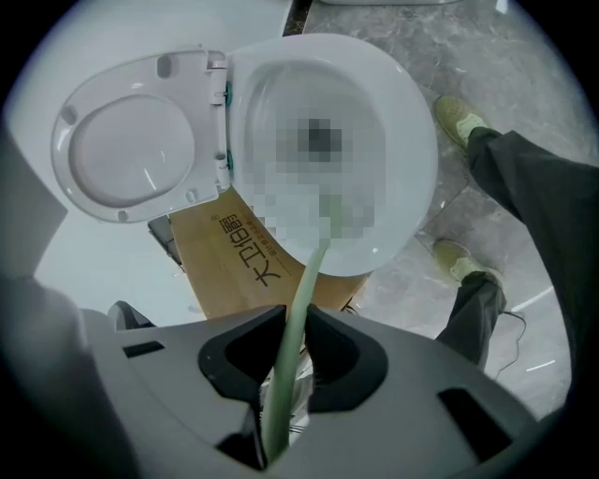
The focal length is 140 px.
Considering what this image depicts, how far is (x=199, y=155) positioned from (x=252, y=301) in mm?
431

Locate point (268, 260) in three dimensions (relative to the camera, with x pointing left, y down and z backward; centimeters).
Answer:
(11.1, 8.1, -50.3)

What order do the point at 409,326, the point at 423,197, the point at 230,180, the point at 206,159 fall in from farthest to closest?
the point at 409,326, the point at 230,180, the point at 206,159, the point at 423,197

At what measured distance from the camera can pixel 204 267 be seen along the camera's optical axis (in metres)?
0.432

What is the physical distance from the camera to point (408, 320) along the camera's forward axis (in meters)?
0.558

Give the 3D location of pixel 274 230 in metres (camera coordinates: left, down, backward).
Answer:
(0.058, -0.019, -0.337)

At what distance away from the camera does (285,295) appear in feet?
1.475

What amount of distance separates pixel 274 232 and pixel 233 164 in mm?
218

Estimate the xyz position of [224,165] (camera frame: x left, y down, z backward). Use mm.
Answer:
(192, -189, -317)

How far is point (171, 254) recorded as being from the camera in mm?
526

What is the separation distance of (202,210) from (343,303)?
0.699m

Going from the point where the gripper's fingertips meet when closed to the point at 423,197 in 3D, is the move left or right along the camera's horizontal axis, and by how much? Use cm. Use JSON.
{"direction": "right", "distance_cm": 10.9}

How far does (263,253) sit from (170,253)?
455 mm

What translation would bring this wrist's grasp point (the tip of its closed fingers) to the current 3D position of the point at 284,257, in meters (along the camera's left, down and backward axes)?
(0.048, 0.019, -0.415)

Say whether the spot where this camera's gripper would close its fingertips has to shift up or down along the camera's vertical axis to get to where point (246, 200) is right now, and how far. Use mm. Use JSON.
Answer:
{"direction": "up", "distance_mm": 159}

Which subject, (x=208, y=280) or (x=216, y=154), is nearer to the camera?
(x=216, y=154)

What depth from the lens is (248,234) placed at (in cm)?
54.3

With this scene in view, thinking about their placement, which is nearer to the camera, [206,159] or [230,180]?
[206,159]

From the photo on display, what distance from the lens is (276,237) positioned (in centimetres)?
33.6

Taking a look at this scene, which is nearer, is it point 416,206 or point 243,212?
point 416,206

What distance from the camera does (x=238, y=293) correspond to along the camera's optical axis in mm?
419

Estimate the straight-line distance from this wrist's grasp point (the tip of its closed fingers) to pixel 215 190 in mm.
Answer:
386

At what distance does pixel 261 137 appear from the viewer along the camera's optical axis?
11.91 inches

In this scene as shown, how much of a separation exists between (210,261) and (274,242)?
24.8 cm

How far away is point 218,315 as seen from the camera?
1.185 feet

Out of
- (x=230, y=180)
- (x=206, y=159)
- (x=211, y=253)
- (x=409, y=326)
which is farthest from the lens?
(x=409, y=326)

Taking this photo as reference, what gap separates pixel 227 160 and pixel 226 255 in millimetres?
319
